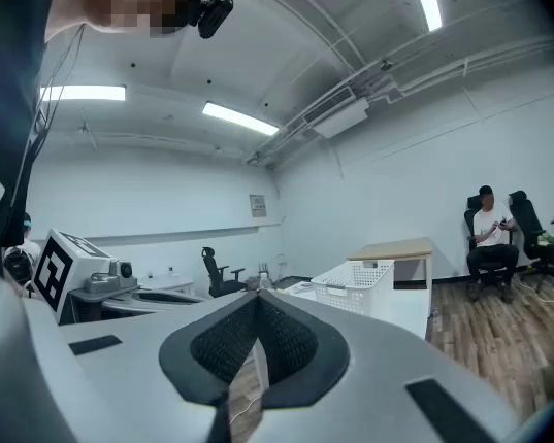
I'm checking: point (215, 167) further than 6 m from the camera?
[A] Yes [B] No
B
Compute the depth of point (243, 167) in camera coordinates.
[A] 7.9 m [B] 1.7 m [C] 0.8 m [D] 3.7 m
D
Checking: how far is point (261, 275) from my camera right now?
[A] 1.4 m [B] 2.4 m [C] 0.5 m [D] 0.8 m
D
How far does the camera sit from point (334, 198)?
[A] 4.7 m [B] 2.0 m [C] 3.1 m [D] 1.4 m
C
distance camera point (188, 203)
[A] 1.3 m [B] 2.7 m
B
